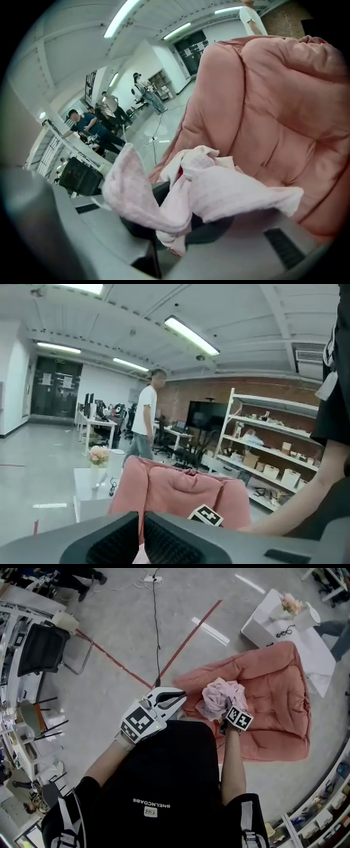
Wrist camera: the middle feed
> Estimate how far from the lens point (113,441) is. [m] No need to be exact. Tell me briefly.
The estimated depth of point (113,441) from the camera is 3.45 m.
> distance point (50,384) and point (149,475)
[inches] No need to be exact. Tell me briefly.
Measured in 3D, the distance from point (50,384) to point (149,475) is 245 in.
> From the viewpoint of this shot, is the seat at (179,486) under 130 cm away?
yes
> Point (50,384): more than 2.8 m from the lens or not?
yes
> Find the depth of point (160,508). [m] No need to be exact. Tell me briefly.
In this image, the depth of point (160,508) is roughly 0.56 m.
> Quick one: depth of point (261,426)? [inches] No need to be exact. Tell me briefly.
In this image, the depth of point (261,426) is roughly 114 in.
